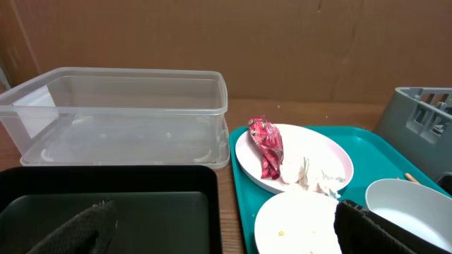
distance camera the plate at (306, 144)
Use cm. Roughly is fine. Spell it out.
=> forty-two centimetres
Fingertips to the crinkled red wrapper, what's the distance, in cm? Roughly is fine. Spell it out.
=> thirty-two centimetres
